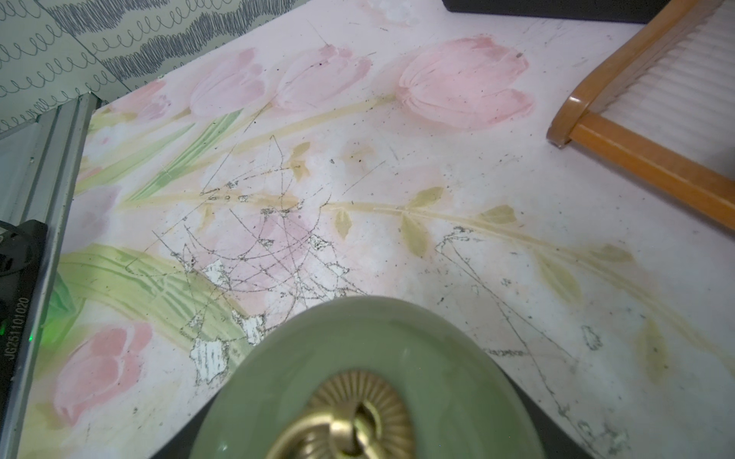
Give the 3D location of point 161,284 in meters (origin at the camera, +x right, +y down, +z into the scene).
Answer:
(-0.147, 0.041, 0.187)

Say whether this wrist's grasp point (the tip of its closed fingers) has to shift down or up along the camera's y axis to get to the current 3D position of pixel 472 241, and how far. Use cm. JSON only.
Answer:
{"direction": "up", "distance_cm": 4.1}

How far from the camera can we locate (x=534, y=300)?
134mm

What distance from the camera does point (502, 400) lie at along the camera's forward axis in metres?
0.07

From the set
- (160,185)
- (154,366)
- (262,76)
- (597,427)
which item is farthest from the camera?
(262,76)

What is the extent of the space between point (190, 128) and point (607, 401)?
0.36 m

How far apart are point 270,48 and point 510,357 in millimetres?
360

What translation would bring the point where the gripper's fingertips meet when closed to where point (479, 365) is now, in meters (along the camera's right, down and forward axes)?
(0.037, -0.007, -0.011)

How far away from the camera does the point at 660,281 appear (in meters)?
0.13

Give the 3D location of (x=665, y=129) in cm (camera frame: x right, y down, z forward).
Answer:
(18.7, -5.5, 15.9)

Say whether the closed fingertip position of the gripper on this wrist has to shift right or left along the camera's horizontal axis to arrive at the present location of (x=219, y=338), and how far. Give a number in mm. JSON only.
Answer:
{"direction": "left", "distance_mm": 90}

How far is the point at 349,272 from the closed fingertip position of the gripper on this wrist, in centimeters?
7.1

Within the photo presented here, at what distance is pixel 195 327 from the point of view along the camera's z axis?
0.17 metres

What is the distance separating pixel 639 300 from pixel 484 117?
0.448 ft

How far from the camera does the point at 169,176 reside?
23.8cm

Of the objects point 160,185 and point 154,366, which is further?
point 160,185

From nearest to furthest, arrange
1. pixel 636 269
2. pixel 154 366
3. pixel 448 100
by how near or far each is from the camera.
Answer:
pixel 636 269
pixel 154 366
pixel 448 100

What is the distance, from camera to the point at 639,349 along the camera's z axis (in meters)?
0.12

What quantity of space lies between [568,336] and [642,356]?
0.092 feet

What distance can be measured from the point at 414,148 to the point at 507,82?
3.66 inches

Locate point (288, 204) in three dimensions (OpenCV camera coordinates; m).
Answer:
(-0.058, -0.014, 0.196)

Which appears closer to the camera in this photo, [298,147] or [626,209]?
[626,209]

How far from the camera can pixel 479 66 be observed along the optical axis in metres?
0.22

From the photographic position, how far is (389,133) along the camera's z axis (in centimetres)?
20.6

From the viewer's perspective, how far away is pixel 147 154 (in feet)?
0.86

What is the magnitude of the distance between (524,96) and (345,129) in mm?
140

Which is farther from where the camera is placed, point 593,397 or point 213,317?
point 213,317
